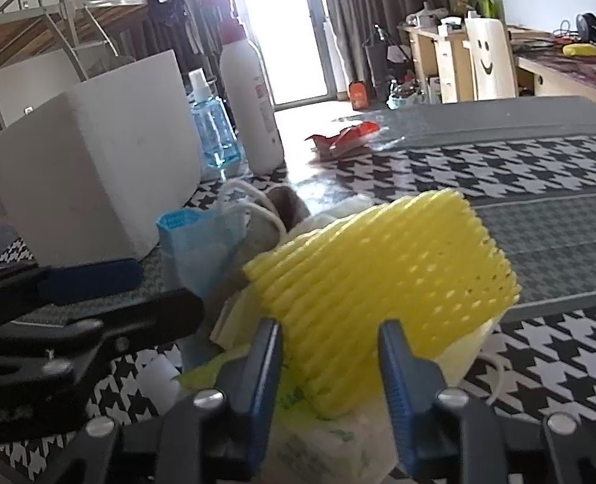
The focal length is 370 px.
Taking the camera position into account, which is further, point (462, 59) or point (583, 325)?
point (462, 59)

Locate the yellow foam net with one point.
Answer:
(382, 270)

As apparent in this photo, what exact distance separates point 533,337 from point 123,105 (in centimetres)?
34.0

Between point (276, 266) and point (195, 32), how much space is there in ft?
12.212

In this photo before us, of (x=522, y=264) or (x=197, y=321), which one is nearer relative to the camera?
(x=197, y=321)

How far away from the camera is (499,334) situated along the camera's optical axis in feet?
0.519

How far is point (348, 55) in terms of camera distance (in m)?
3.330

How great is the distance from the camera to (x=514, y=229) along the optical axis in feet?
0.718

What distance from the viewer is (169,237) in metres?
0.144

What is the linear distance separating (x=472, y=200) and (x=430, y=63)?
2.474m

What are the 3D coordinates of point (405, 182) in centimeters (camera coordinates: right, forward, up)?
(9.3, 31.0, 5.2)

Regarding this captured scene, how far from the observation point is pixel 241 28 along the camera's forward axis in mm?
337

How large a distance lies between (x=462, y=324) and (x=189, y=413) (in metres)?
0.107

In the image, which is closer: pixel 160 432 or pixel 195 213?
pixel 160 432

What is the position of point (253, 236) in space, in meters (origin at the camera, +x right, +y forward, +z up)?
(-0.018, 0.151, 0.002)

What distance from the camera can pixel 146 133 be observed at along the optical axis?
0.316 m

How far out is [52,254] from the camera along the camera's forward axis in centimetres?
32.7

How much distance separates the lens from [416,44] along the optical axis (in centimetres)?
227.5
